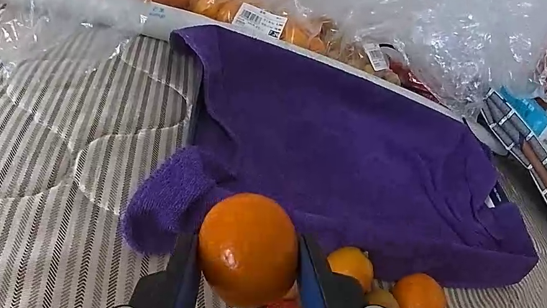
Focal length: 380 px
Q: Find the largest orange located at (248,240) in the image. Is the purple towel located at (365,167) to the right or left of it?
A: right
Q: to bring the purple towel located at (365,167) to the largest orange located at (248,240), closer to camera or farther from camera?
A: closer
Q: Is the largest orange located at (248,240) narrow enough to fit between fingers with a 0.6 inches opening?
A: No.
